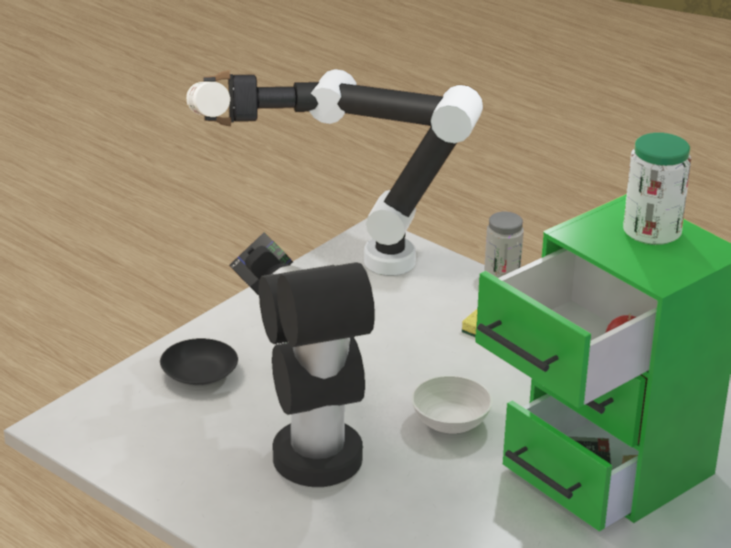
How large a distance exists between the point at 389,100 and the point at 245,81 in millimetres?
271

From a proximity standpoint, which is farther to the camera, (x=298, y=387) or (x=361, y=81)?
(x=361, y=81)

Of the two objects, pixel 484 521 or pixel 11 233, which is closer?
pixel 484 521

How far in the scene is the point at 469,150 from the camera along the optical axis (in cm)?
533.2

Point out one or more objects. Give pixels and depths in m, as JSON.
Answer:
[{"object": "bowl", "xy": [198, 361], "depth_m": 2.966}, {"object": "bottle", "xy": [207, 99], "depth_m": 3.073}]

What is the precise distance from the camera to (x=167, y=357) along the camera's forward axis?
2950 millimetres

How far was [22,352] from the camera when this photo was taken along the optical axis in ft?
14.368

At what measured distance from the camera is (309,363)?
8.496 ft

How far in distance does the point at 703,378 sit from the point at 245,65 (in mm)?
3451

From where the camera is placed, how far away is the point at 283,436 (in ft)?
9.001

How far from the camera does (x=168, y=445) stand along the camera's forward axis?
9.106 ft

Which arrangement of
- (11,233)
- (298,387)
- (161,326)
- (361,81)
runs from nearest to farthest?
(298,387) → (161,326) → (11,233) → (361,81)

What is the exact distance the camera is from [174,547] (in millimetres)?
2609

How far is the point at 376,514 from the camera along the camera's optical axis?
8.663 feet

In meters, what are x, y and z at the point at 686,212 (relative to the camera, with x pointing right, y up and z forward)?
(0.921, 0.177, 5.034)

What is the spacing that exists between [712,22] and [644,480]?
3.855m

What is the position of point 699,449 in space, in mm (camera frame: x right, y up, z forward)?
(508, -268, 2672)

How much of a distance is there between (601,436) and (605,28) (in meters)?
3.528
